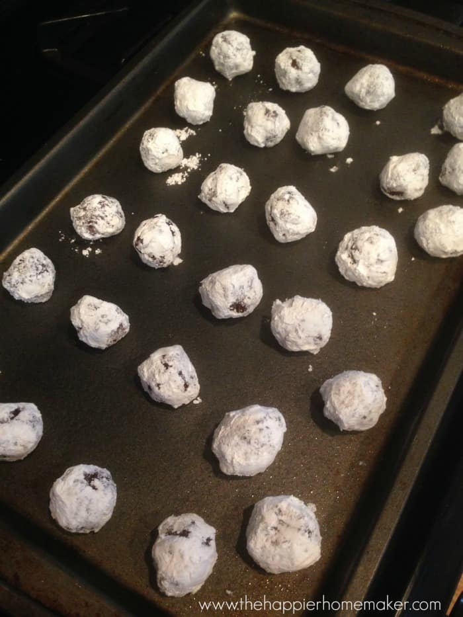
Query: check: width of the cookie dough ball seen at x=184, y=554 < 60 millimeters?
a: No
b: Yes
Result: b: Yes
Query: what depth is the cookie dough ball seen at x=184, y=554 at
a: 372 millimeters
b: 232 millimeters
Result: a: 372 millimeters
